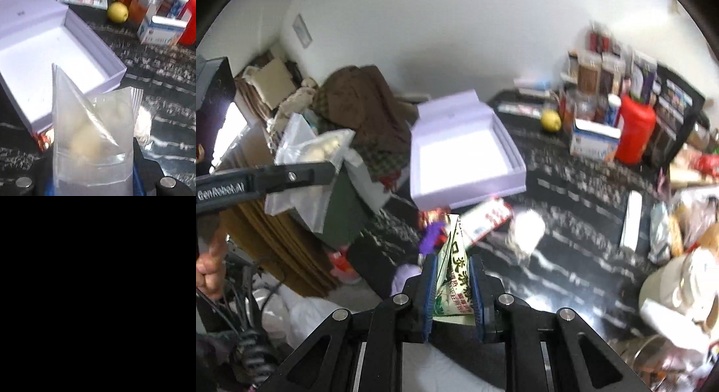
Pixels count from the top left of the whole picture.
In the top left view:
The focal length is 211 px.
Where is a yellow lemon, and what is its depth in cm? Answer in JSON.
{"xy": [117, 11], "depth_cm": 54.5}
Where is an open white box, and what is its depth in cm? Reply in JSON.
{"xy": [53, 51], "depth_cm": 47.3}
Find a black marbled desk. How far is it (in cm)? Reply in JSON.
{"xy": [170, 68], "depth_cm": 52.8}
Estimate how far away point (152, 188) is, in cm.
7.5
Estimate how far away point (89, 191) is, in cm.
9.3
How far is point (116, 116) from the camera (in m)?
0.112
